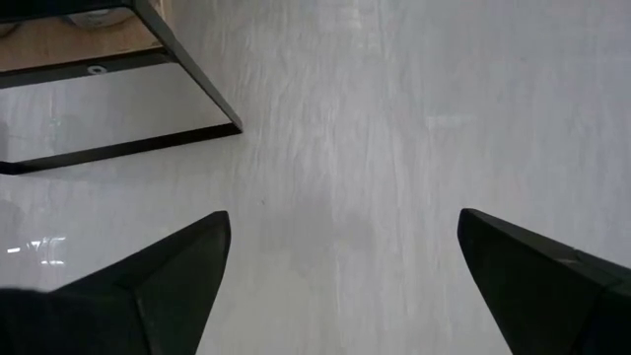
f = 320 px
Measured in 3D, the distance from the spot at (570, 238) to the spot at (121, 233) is 15.1 inches.
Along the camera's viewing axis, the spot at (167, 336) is 2.7 inches out.
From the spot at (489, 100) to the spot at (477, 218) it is 8.9 inches.
